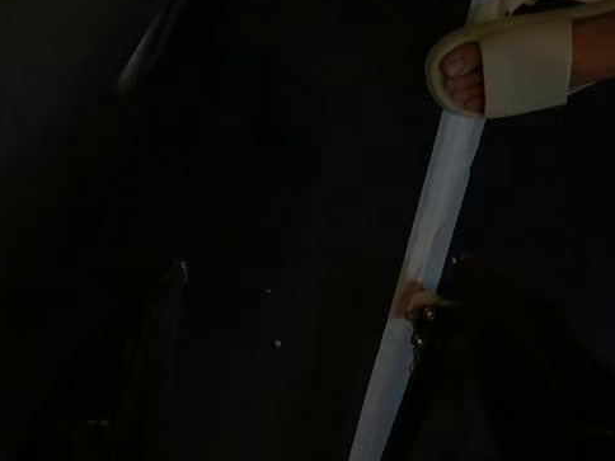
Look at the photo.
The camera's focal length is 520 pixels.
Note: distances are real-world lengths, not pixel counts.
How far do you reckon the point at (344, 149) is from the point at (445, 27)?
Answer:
About 17.9 centimetres
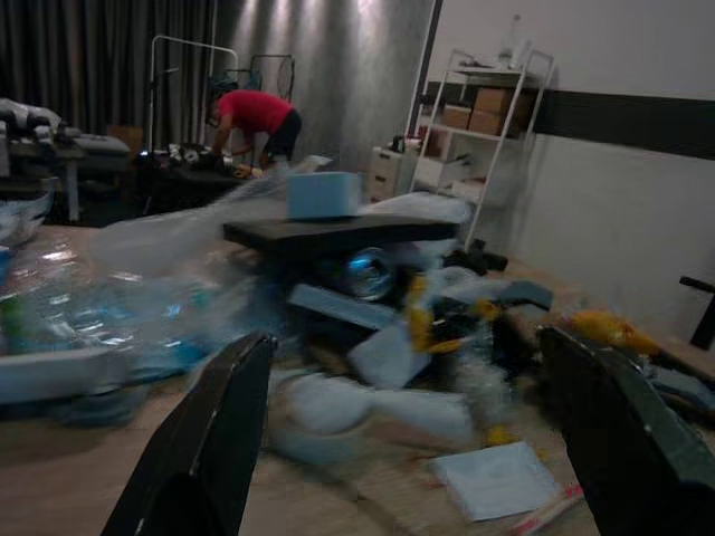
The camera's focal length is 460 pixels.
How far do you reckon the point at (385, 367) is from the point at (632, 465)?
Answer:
About 32.3 centimetres
